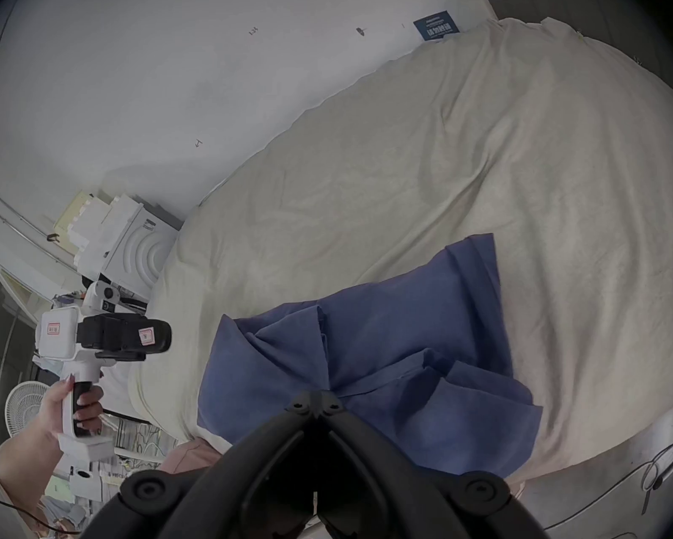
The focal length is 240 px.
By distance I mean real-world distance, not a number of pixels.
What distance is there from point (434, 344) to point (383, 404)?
60 mm

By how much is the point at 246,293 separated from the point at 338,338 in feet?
0.82

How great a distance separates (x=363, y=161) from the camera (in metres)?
0.39

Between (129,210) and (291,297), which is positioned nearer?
(291,297)

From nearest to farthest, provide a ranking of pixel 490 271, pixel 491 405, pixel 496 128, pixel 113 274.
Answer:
1. pixel 491 405
2. pixel 490 271
3. pixel 496 128
4. pixel 113 274

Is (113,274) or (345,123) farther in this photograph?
(113,274)

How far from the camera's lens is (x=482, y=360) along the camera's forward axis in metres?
0.15

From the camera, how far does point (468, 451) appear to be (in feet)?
0.34

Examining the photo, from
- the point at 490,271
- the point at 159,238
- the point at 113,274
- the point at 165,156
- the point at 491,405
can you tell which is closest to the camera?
the point at 491,405

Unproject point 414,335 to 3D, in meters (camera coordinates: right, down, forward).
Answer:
(0.060, 0.049, 0.172)

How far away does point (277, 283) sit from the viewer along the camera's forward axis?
0.36 meters

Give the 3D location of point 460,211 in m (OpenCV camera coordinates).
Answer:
(0.134, -0.064, 0.237)

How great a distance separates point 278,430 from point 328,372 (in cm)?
14.5

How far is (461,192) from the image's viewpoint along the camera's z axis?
243 mm

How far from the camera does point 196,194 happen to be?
1338mm

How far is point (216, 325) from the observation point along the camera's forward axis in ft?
1.38

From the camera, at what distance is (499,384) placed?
119mm

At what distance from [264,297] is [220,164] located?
3.866 feet

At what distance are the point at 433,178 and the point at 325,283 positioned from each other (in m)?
0.20

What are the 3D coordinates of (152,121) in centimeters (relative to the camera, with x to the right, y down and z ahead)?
(-97.9, -84.4, 89.5)

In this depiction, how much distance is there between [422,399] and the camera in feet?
0.49

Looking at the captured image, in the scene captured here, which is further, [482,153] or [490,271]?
[482,153]

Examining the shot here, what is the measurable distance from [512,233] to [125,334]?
1.308 ft
